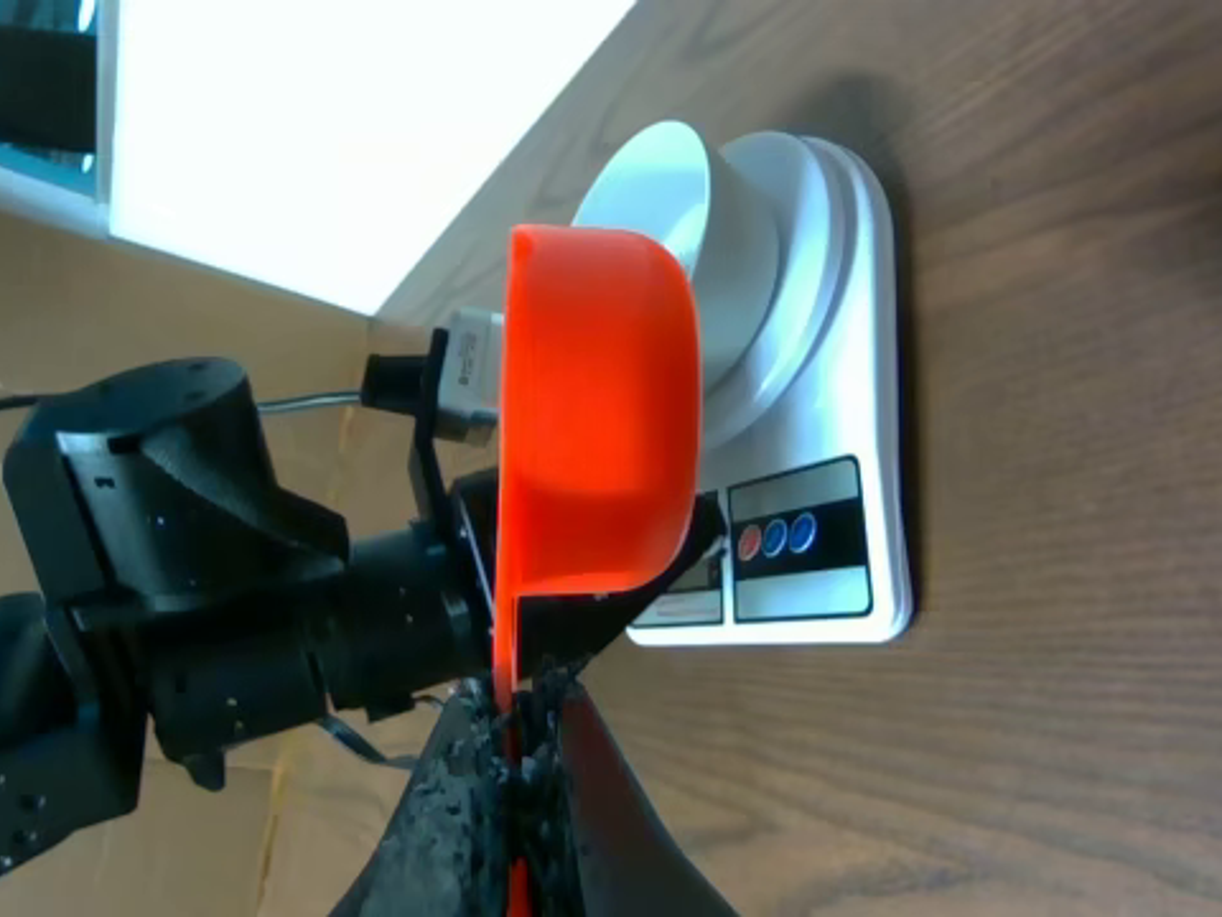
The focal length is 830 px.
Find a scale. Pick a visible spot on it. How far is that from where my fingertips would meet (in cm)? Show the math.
Where the fingertips would meet: pixel (491, 757), depth ≈ 9.5 cm
Scale: pixel (803, 582), depth ≈ 30.0 cm
Forward = object depth - fingertip depth = 30.0 - 9.5 = 20.5 cm
Right of the fingertips ≈ 11.3 cm
Down from the fingertips ≈ 1.2 cm
Straight-line distance = √(forward² + right² + down²) = √(20.5² + 11.3² + 1.2²) = 23.4 cm
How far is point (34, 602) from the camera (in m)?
0.28
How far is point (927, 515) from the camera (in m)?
0.28
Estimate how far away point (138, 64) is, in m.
0.75
